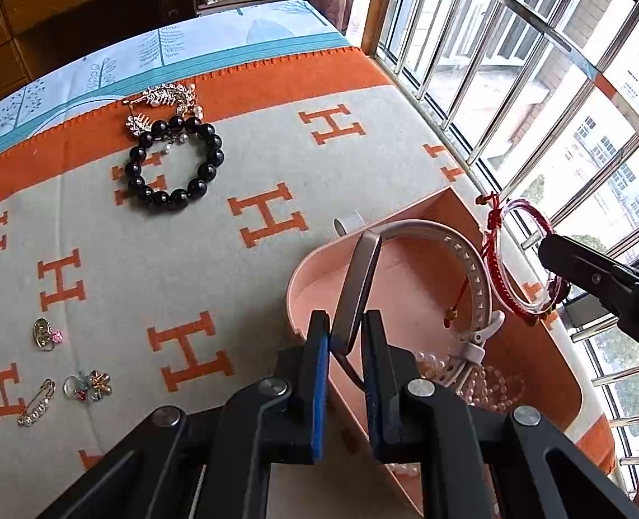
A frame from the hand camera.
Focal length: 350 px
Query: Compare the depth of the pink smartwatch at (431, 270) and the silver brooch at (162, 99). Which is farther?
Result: The silver brooch.
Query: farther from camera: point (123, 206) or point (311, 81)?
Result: Point (311, 81).
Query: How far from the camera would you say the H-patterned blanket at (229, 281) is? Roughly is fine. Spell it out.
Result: Two hundred twenty-three millimetres.
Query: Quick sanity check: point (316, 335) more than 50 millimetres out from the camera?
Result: Yes.
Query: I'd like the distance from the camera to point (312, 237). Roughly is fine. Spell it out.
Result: Two hundred forty-one millimetres.
